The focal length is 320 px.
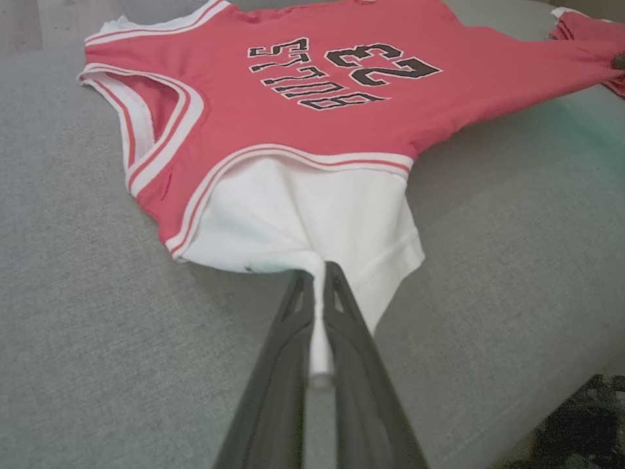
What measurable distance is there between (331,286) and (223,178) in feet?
0.317

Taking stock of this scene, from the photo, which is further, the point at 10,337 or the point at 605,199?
the point at 605,199

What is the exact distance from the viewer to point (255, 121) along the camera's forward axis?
0.240 m

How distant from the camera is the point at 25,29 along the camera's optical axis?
0.966 metres

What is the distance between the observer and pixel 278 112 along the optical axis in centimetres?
25.1

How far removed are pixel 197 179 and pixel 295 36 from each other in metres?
0.242

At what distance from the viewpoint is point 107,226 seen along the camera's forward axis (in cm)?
19.8

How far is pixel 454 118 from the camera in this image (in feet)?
0.801

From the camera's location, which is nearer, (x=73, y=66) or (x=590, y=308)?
(x=590, y=308)

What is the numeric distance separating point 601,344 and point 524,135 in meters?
0.192

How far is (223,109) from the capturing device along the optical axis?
25.1 centimetres

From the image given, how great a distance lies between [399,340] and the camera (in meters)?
0.188

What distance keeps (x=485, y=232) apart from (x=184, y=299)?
0.697ft

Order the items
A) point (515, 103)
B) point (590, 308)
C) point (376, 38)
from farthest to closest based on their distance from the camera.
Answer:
point (376, 38) → point (515, 103) → point (590, 308)

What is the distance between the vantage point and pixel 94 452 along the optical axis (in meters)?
0.141

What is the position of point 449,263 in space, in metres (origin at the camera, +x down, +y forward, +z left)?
(0.020, 0.217, -0.095)

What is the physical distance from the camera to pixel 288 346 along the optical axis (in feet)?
0.232

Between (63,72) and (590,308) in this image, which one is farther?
(63,72)

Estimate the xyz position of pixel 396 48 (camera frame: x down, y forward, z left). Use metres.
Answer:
(-0.195, 0.336, -0.088)

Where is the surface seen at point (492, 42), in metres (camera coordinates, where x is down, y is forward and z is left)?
(-0.212, 0.347, -0.198)

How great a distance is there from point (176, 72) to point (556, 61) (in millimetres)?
351

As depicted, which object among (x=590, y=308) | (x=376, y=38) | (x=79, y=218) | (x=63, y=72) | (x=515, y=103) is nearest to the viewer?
(x=79, y=218)

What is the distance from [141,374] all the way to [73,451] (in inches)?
1.69
